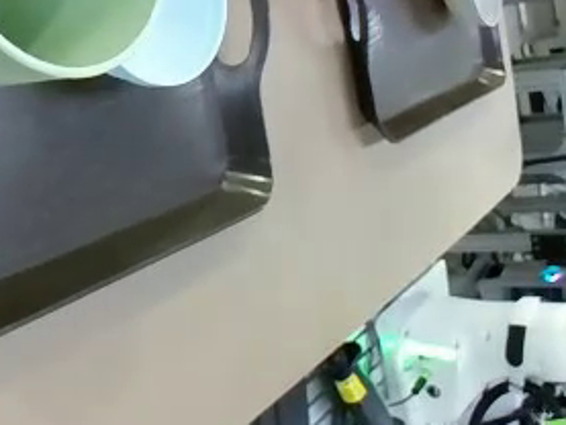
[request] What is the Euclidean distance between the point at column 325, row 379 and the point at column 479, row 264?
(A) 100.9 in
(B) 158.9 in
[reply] A
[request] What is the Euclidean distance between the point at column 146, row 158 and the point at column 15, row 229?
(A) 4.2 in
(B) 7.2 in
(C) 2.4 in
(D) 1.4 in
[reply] A
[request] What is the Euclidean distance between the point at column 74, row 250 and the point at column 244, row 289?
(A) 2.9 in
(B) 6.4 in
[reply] B
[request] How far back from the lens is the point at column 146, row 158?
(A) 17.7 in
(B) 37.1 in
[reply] A
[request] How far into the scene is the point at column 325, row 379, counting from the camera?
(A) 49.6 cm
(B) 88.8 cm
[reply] B
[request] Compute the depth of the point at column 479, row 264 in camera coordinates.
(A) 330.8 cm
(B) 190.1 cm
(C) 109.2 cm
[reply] A
